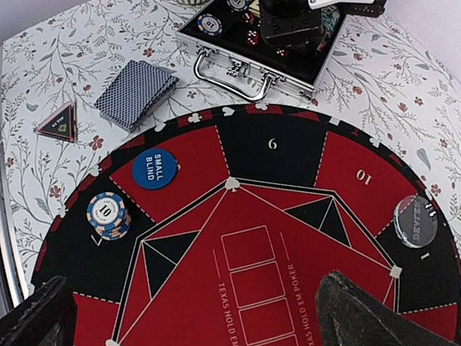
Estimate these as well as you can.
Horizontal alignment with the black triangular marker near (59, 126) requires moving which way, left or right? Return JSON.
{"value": "left"}
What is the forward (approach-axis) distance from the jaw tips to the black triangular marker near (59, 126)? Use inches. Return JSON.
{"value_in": 10.5}
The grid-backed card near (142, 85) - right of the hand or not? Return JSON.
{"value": false}
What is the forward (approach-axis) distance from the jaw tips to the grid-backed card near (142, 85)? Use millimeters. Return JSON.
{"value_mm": 288}
